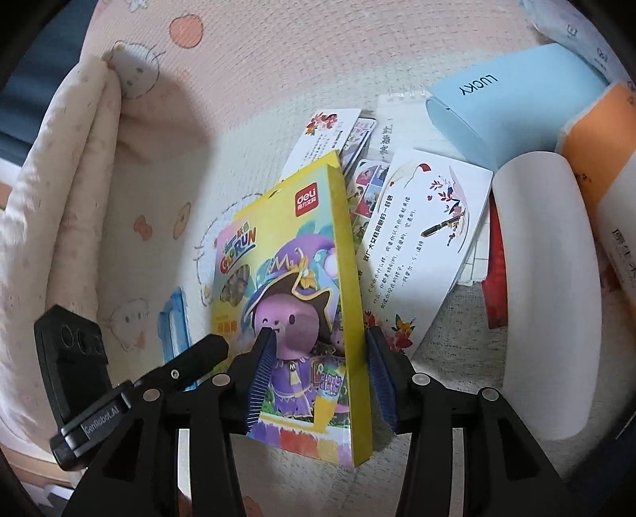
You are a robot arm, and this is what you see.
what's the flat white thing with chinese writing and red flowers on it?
a printed card

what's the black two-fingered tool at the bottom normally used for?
grabbing and holding things

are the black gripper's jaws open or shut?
open

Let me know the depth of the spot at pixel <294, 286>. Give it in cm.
about 13.4 centimetres

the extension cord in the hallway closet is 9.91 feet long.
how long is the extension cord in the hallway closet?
the extension cord is 9.91 feet long.

